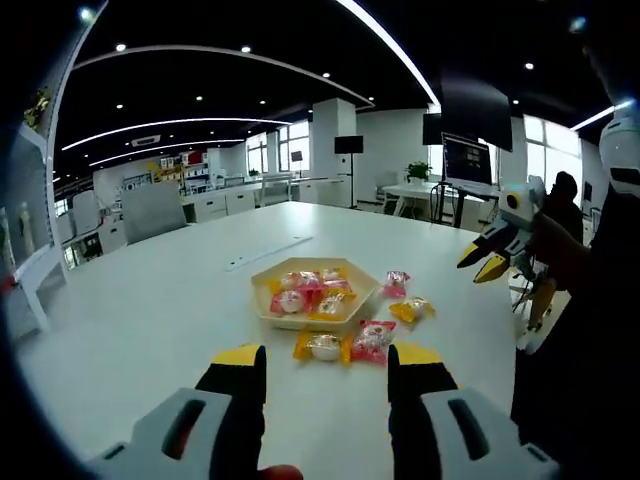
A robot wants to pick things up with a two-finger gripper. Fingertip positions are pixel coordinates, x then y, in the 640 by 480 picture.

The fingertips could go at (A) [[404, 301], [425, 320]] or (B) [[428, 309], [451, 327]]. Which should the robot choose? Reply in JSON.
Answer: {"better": "A", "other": "finger_hits_object"}

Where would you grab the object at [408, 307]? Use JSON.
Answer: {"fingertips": [[395, 302], [423, 322]]}

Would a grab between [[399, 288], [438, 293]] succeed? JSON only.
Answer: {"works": false, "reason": "finger_hits_object"}

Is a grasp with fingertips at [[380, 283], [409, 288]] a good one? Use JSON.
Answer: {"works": true}

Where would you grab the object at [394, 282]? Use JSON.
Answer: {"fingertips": [[380, 284], [410, 289]]}

